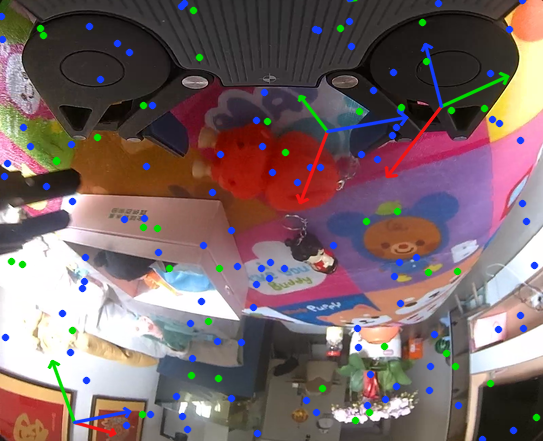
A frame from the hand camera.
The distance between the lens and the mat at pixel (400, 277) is 1 ft.
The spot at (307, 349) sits 12 ft from the camera.
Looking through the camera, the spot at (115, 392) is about 5 ft away.
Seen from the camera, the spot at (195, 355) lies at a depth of 6 ft.
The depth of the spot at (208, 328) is 5 ft.
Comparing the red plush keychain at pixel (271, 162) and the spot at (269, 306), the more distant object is the spot at (269, 306).
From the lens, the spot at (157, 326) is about 5 ft away.
